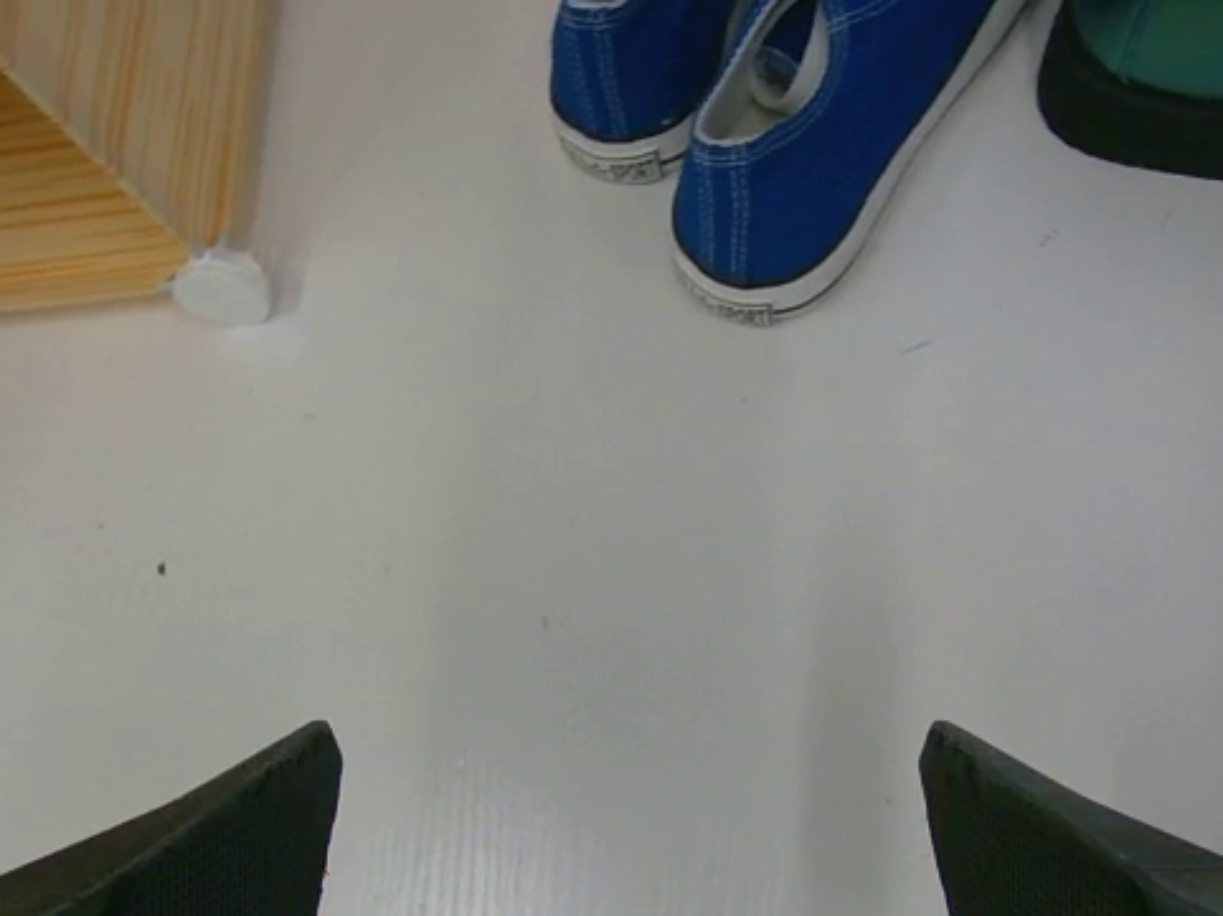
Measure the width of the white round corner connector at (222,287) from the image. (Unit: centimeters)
3.6 cm.
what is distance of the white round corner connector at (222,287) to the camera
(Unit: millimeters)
382 mm.
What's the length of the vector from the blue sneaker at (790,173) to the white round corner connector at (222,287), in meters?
0.222 m.
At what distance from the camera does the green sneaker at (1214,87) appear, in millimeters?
317 mm.
